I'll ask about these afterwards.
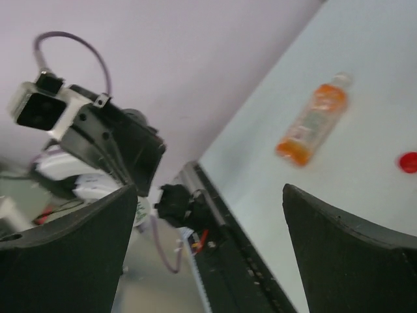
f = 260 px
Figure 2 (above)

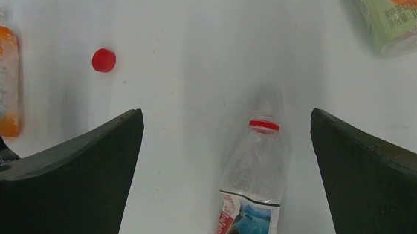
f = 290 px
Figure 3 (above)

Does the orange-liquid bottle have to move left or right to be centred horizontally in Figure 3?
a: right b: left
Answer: a
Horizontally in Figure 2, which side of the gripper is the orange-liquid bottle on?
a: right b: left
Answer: a
